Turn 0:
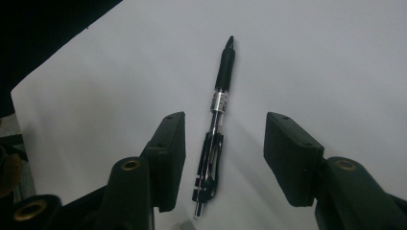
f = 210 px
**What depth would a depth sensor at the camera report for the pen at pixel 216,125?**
0.160 metres

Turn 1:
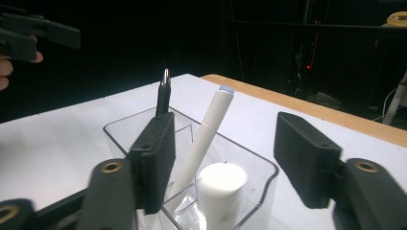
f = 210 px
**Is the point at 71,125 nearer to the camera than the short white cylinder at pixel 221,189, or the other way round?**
The short white cylinder at pixel 221,189

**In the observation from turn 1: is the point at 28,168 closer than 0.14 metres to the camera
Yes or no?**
No

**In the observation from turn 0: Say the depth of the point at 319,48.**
0.168 metres

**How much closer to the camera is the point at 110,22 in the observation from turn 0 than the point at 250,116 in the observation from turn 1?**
0.135 metres

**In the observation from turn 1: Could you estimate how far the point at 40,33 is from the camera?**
0.282 metres

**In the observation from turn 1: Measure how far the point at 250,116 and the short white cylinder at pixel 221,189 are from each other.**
0.254 metres

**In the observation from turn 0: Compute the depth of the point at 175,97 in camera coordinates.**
0.189 metres

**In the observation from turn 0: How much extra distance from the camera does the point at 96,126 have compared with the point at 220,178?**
0.049 metres

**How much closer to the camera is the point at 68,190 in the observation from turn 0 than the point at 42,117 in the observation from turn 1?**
0.231 metres

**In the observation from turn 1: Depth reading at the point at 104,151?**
0.312 metres

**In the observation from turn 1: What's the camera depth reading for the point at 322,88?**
1.894 metres

